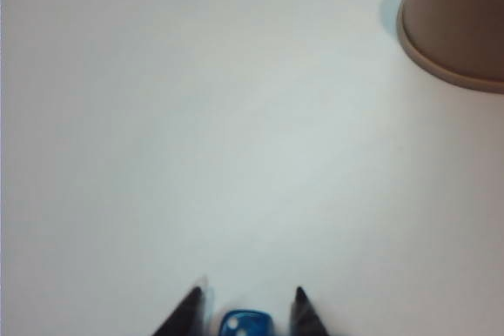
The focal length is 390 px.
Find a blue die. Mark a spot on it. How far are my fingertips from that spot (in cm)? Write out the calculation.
Where the fingertips would meet: pixel (247, 303), depth ≈ 9.5 cm
Blue die: pixel (242, 333), depth ≈ 9.7 cm
Ahead = object depth − fingertip depth = 9.7 − 9.5 = 0.2 cm
Right of the fingertips ≈ -0.1 cm
Down from the fingertips ≈ 0.8 cm
Total distance = √(ahead² + right² + down²) = √(0.2² + (-0.1)² + 0.8²) = 0.8 cm
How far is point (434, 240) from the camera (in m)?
0.109
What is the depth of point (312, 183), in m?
0.125
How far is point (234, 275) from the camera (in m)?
0.113
